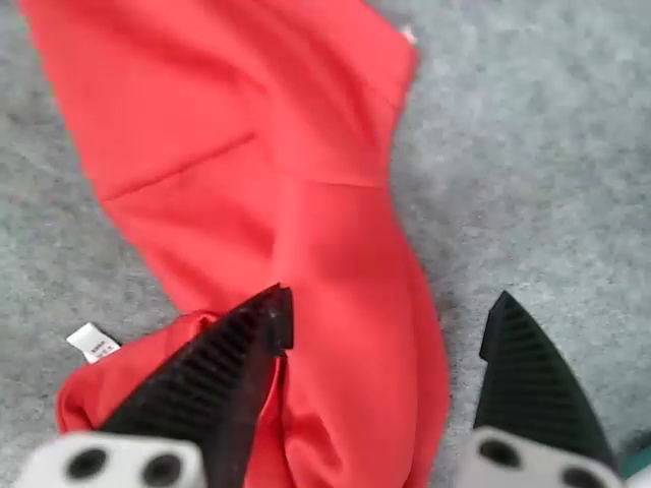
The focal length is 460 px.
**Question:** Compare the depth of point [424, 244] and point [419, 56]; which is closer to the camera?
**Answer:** That would be point [419, 56].

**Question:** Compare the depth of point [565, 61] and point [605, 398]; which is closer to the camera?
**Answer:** That would be point [565, 61].

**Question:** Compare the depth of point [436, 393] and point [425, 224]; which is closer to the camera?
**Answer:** That would be point [425, 224].

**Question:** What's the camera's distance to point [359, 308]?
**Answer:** Close to 159 mm.

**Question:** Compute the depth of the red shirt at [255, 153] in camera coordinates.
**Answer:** The camera is 151 mm from the red shirt at [255, 153].

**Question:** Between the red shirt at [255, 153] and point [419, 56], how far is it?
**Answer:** Approximately 58 mm.

